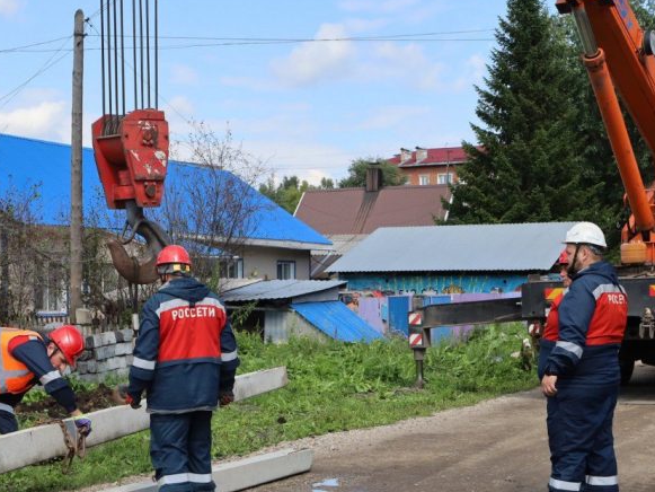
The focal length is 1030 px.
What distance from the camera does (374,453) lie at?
9987 mm

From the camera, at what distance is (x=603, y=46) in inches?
549

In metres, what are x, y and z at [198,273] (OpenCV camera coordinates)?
(-2.48, 0.53, 19.92)

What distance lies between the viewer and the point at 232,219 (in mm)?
21277

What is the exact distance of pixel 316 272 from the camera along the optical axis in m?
40.6

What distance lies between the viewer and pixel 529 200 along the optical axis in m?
40.3

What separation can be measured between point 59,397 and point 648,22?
40735mm

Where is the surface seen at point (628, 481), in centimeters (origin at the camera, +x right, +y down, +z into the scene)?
(246, 192, 849)

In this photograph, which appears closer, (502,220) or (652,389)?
(652,389)

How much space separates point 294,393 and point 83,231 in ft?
23.1

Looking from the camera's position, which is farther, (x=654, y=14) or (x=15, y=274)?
(x=654, y=14)

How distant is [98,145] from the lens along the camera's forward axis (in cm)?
1078

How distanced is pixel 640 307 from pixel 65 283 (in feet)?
32.3

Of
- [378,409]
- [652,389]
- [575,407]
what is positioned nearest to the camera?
[575,407]

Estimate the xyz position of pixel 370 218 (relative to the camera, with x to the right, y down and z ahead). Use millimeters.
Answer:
(2492, -1608, 60468)

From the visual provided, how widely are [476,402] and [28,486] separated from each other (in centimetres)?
717

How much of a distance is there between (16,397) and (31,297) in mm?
9517

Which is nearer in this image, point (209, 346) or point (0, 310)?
point (209, 346)

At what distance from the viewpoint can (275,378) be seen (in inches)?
421

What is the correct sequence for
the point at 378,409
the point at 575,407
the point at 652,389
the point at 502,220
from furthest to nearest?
the point at 502,220 → the point at 652,389 → the point at 378,409 → the point at 575,407

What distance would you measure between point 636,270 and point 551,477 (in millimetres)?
8393

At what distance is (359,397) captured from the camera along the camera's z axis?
1394 cm

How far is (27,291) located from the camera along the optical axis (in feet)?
54.5
